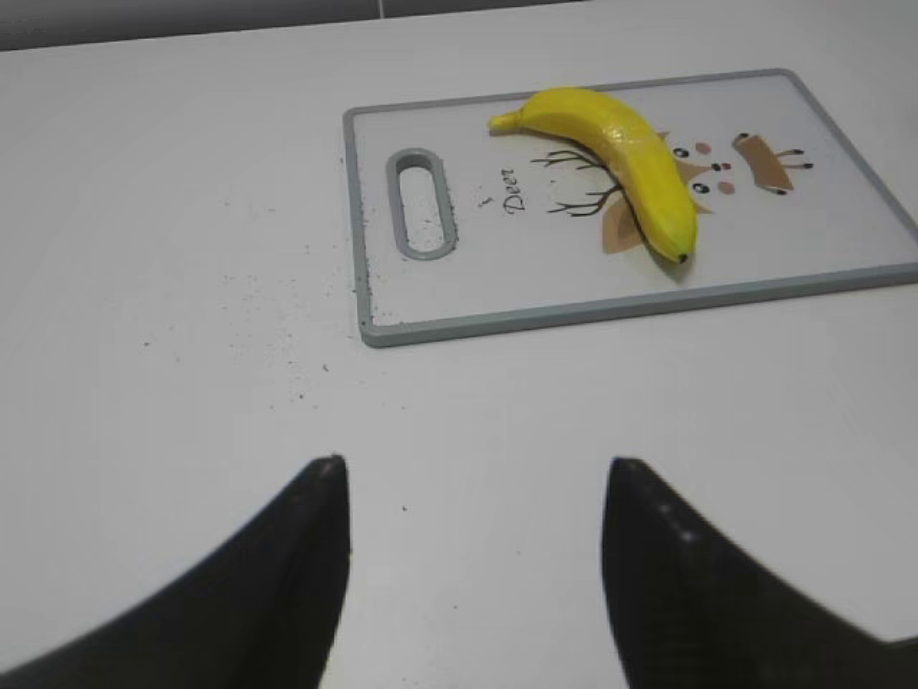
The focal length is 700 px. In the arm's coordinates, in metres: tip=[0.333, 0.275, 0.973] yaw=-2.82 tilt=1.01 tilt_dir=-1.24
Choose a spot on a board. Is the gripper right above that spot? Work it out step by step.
Board: at (803, 244)
Spot straight below the gripper: below the image
Gap right in the image: about 0.205 m
Gap up in the image: about 0.264 m
Image right, in the arm's axes = (cos(yaw), sin(yaw)) = (cos(-2.82), sin(-2.82)) = (-0.949, -0.316)
Image up, in the arm's axes = (-sin(yaw), cos(yaw)) = (0.316, -0.949)
Move = gap right * image right + gap up * image up = 0.205 * (-0.949, -0.316) + 0.264 * (0.316, -0.949) = (-0.111, -0.315) m
New position = tip + move = (0.333, 0.275) + (-0.111, -0.315) = (0.222, -0.040) m
Distance to move = sqrt((-0.111)^2 + (-0.315)^2) = 0.334 m
Lined up (within 0.02 m)? 0.334 >= 0.02, so no
